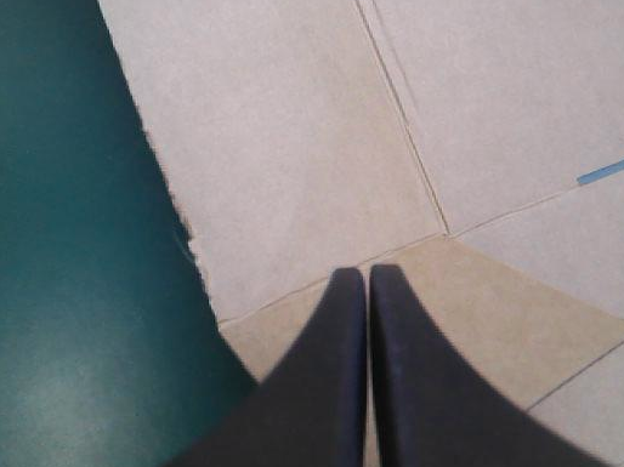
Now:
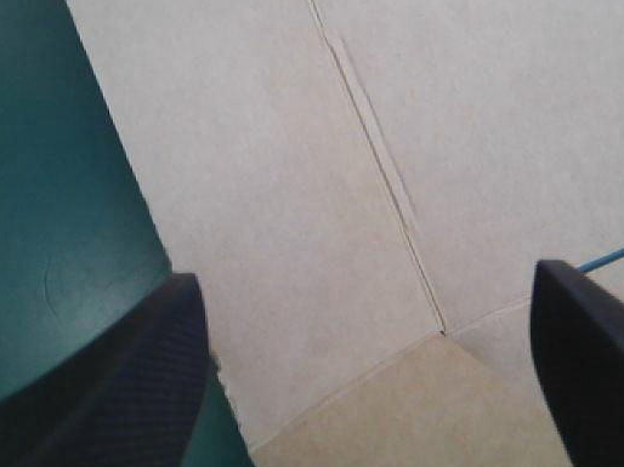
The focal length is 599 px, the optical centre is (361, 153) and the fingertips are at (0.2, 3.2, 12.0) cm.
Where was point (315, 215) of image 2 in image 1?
[307, 95]
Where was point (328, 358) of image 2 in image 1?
[316, 242]
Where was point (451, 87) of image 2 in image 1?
out of view
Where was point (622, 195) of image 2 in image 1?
out of view
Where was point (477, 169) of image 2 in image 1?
[485, 65]
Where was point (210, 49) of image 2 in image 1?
out of view
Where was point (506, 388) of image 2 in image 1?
[518, 276]
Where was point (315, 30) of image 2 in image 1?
out of view
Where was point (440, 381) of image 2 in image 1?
[442, 270]
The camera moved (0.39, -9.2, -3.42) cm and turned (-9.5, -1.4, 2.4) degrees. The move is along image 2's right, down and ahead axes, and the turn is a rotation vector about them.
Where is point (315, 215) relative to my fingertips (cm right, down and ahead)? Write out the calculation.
Same point in image 1: (307, 95)
Lens distortion: small
Corrected for the turn = (307, 95) rotated by (9.5, 1.4, -2.4) degrees = (316, -5)
Parallax in y = -5 - 215 = -220 px
Pixels from centre = -5 - 153 = -158 px
Depth = (focal length · move down - pixels from centre · move ahead) / parallax = (599 · (-9.2) - (-158) · (-3.42)) / (-220) = (-5510.8 - 540.36) / (-220) = -6051.16 / (-220) = 27.5 cm
Right of the camera = (x - centre x) · depth / focal length = (315 - 361) · 27.5 / 599 = -2.1 cm
Down from the camera = (y - centre y) · depth / focal length = (215 - 153) · 27.5 / 599 = 2.8 cm
From the fingertips = (right, down, depth) - fingertips = (-2.1, 2.8, 27.5) - (0.2, 3.2, 12.0) = (-2.3, -0.4, 15.5) cm
Between the fingers? no
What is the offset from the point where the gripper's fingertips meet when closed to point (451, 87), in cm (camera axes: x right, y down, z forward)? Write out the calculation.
Same point in image 1: out of view, so can't triangulate
Estimated depth ≈ 28.0 cm
Right of the camera = (x - centre x) · depth / focal length = (451 - 361) · 28.0 / 599 = 4.2 cm
Down from the camera = (y - centre y) · depth / focal length = (87 - 153) · 28.0 / 599 = -3.1 cm
From the fingertips = (right, down, depth) - fingertips = (4.2, -3.1, 28.0) - (0.2, 3.2, 12.0) = (4.0, -6.3, 16.0) cm
Between the fingers? no
